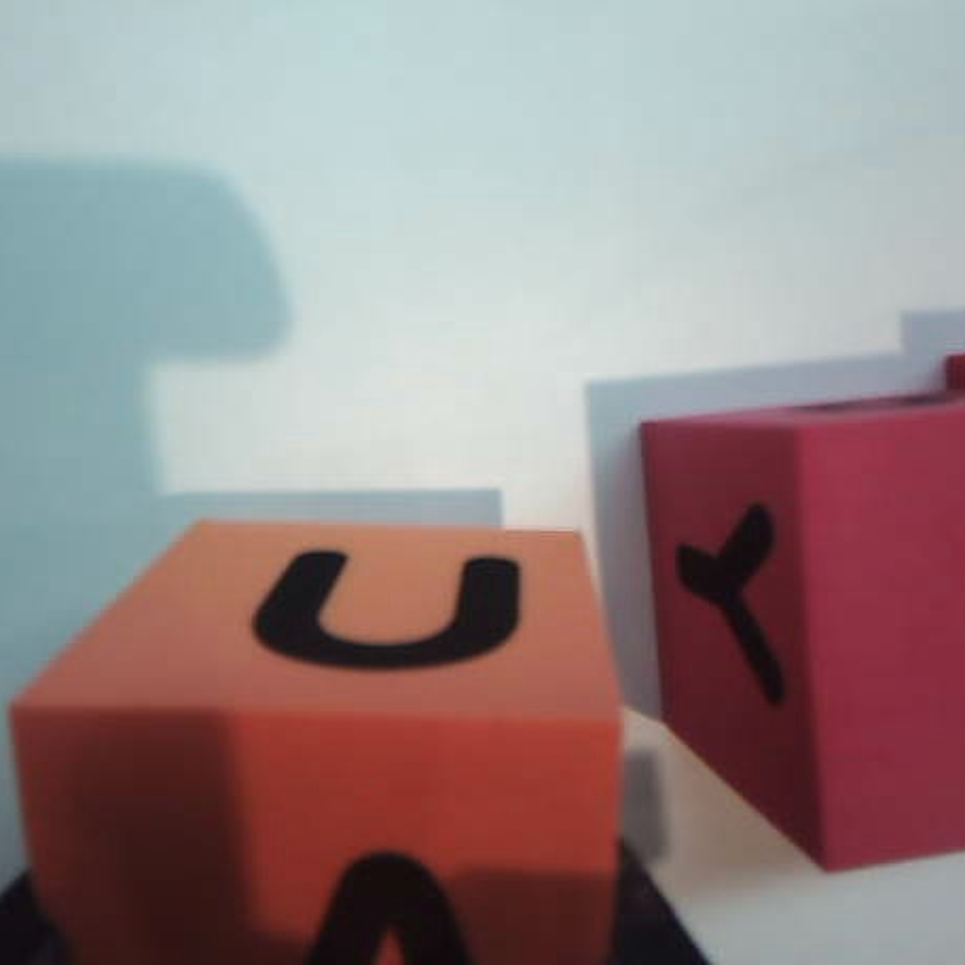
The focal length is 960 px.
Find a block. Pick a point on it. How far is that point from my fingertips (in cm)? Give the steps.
Where the fingertips would meet: at (345, 844), depth ≈ 9.5 cm
Block: at (329, 743), depth ≈ 7.8 cm
Forward = object depth - fingertip depth = 7.8 - 9.5 = -1.7 cm
Right of the fingertips ≈ 0.0 cm
Down from the fingertips ≈ -1.5 cm
Straight-line distance = √(forward² + right² + down²) = √((-1.7)² + 0.0² + (-1.5)²) = 2.3 cm
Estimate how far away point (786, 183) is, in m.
0.154
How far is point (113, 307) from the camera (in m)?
0.145
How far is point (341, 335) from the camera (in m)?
0.148
